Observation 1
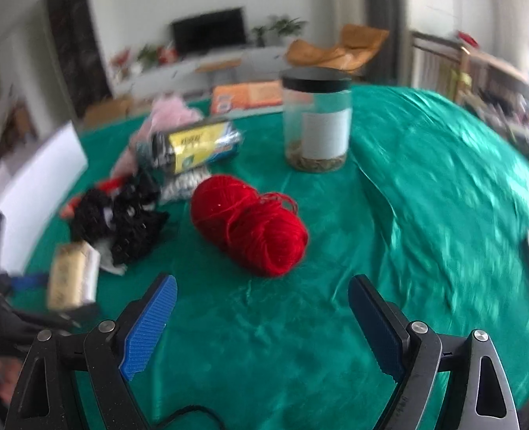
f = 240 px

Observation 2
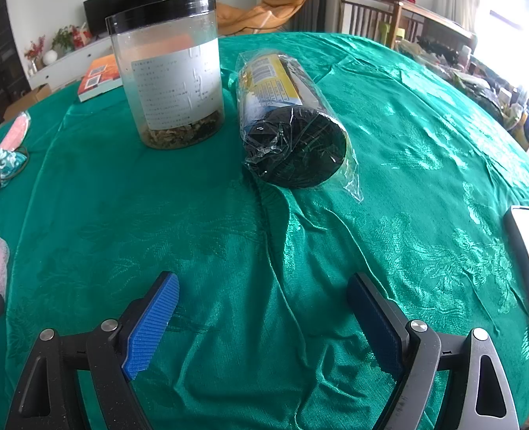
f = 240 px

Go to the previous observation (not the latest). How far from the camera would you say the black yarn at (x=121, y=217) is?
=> That's 22.0cm.
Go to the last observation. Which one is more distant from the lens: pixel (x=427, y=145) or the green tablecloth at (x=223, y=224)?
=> The farther one is pixel (x=427, y=145).
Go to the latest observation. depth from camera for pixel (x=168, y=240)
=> About 13.2cm.
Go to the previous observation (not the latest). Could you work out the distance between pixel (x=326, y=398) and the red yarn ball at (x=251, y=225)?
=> About 14.5cm.
